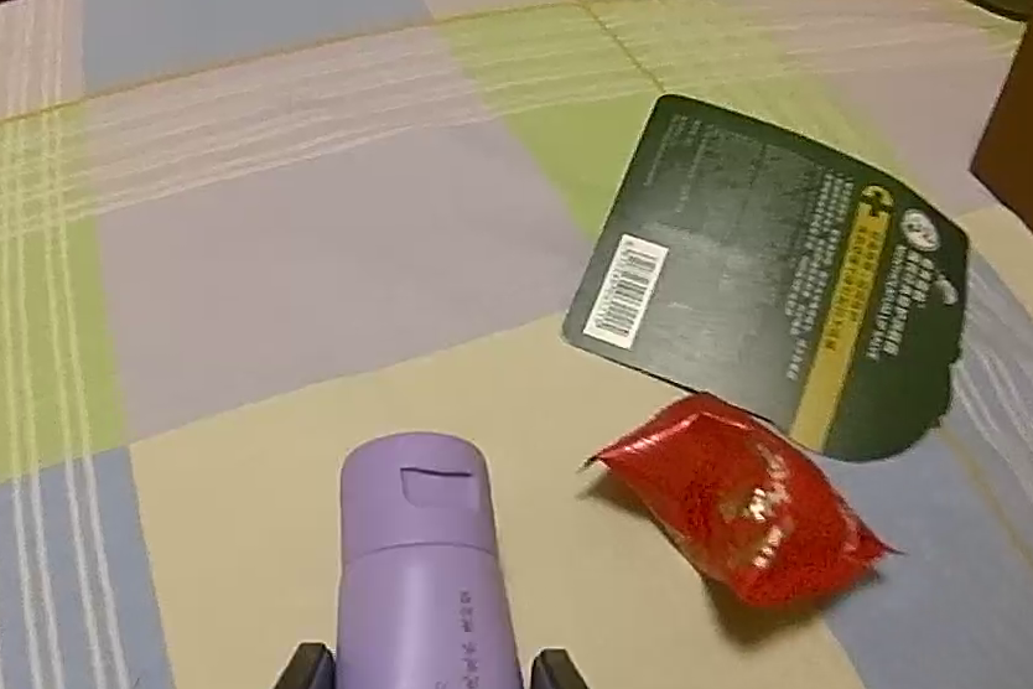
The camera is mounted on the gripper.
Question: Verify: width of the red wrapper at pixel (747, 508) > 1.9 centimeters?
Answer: yep

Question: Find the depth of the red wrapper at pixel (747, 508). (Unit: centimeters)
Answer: 19.4 centimeters

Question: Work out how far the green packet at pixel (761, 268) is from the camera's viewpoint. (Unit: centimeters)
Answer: 25.0 centimeters

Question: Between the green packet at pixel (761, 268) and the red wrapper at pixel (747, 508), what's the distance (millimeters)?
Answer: 88 millimeters

